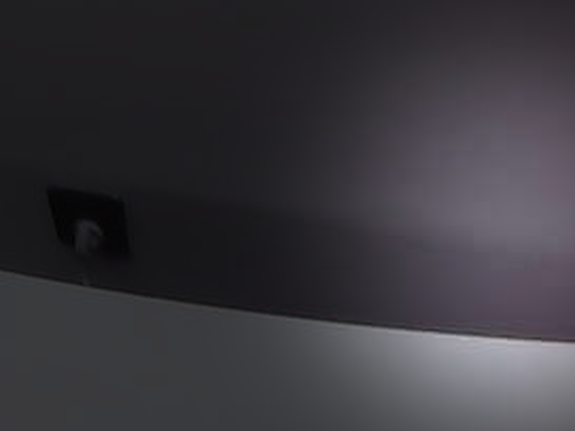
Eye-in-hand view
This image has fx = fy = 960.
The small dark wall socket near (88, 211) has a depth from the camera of 1019 mm.
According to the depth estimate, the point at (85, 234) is 1028 mm from the camera.
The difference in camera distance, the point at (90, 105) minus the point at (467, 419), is 418 mm.
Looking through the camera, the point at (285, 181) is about 923 mm away.
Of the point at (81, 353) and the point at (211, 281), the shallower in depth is the point at (81, 353).
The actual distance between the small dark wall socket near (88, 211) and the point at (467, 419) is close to 609 mm.
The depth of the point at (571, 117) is 798 mm.
